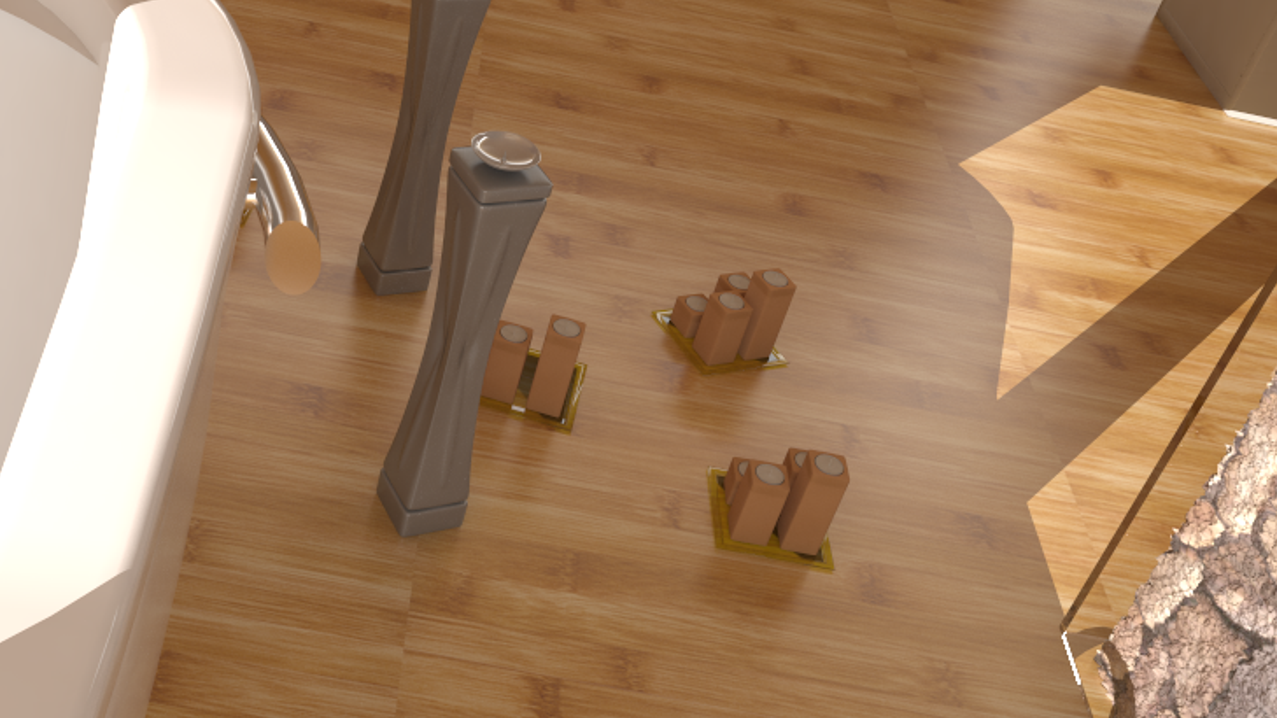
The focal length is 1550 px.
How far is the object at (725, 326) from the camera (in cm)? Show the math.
Opposite edges: (655, 316), (785, 316)
Real size ≈ 17.7 cm
Size in the image = 785 - 655 = 130 px
Distance = focal length · real size / size in the image = 1550 · 17.7 / 130 = 211.0 cm
